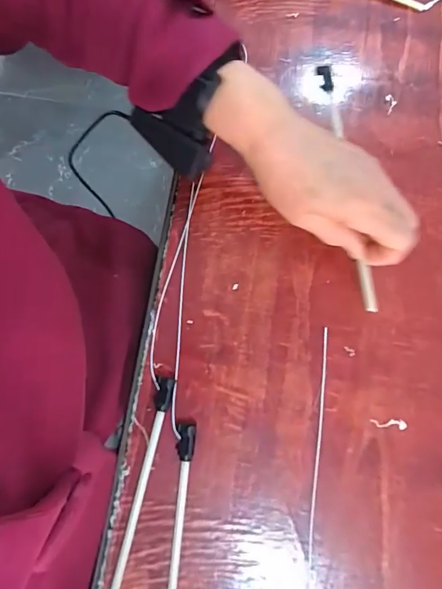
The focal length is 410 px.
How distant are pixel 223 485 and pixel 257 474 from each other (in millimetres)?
26

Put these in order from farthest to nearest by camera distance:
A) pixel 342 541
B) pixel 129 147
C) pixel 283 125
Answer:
pixel 129 147
pixel 342 541
pixel 283 125

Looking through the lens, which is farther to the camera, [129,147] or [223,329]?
[129,147]

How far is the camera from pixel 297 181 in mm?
259

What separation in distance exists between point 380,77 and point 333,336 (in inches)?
9.83

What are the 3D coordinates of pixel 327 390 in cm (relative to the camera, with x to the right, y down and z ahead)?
(8.1, 6.4, 33.6)

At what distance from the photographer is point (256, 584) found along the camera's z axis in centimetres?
32.5

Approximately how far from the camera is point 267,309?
1.129ft

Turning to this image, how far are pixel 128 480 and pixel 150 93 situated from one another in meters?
0.276

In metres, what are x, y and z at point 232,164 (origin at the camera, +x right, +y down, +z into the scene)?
(0.011, -0.123, 0.355)

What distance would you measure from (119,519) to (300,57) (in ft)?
1.369

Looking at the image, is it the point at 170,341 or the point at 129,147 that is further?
the point at 129,147

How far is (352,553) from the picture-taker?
32.4cm

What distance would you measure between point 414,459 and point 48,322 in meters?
0.277

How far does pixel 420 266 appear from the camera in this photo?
13.66 inches

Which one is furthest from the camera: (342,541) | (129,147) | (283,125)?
(129,147)

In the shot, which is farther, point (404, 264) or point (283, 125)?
point (404, 264)

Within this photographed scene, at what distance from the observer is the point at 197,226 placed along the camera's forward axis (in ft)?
1.155

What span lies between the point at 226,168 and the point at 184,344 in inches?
6.08

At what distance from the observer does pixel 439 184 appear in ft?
1.157

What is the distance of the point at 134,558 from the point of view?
0.326m

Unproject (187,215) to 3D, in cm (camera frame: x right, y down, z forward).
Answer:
(-2.9, -7.5, 35.3)

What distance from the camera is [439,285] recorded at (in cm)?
34.6
